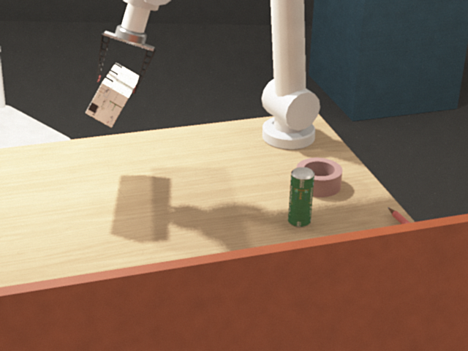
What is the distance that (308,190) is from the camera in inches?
81.65

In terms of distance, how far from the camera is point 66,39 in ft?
17.041

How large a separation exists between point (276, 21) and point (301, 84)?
18.7 centimetres

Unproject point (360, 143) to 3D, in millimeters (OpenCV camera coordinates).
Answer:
(574, -144, 4188)

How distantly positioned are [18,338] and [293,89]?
1.282 meters

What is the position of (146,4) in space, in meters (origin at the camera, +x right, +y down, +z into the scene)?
(-0.195, -0.380, 2.061)

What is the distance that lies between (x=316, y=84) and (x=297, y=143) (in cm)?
235.1

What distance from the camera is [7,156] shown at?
2382 millimetres

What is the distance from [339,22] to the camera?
4.375m

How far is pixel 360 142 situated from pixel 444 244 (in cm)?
277.4

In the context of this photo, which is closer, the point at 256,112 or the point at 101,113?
the point at 101,113

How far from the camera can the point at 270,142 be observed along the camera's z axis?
246.4cm

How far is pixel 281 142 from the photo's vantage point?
244.3 cm

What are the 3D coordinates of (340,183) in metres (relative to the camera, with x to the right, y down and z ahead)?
(0.260, 0.019, 2.262)

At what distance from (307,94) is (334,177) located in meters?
0.275

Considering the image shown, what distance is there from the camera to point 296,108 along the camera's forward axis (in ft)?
7.878

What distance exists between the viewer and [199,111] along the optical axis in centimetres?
443.5

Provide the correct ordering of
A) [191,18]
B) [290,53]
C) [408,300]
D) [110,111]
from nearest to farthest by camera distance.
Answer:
[408,300], [110,111], [290,53], [191,18]

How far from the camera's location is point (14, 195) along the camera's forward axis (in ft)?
7.261

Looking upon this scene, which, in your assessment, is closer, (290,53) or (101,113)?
(101,113)

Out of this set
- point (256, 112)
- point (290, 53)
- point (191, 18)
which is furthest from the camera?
point (191, 18)

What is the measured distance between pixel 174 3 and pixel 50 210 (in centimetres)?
342.1

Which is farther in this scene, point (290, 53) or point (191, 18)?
point (191, 18)
